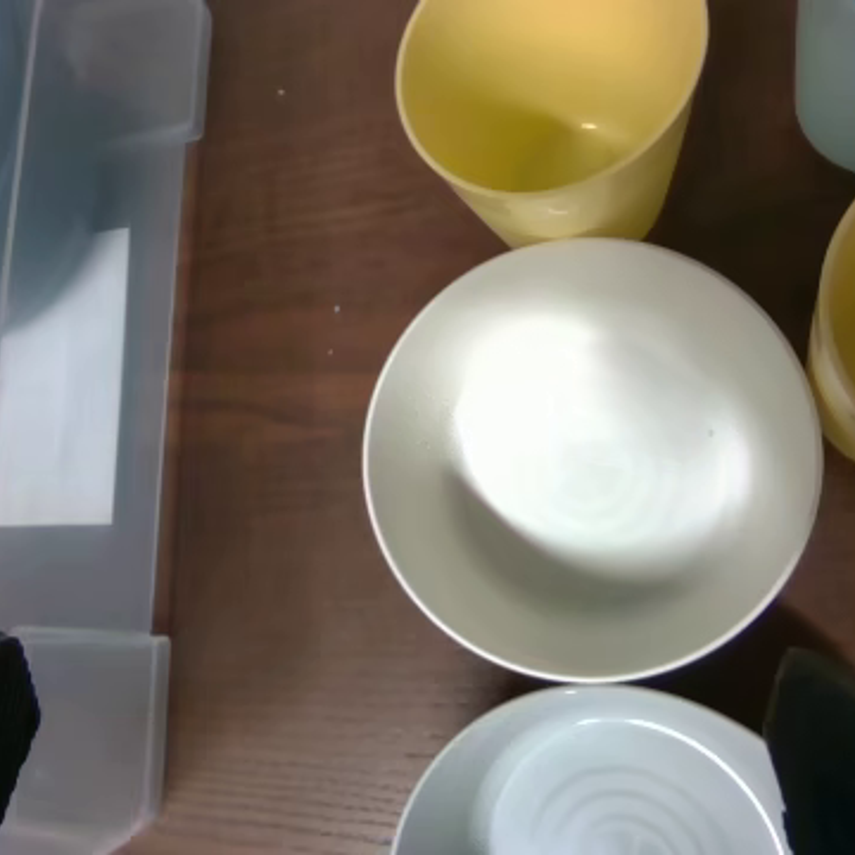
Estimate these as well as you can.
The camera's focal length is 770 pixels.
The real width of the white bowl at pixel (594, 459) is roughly 12 cm.
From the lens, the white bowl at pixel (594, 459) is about 25 cm away.
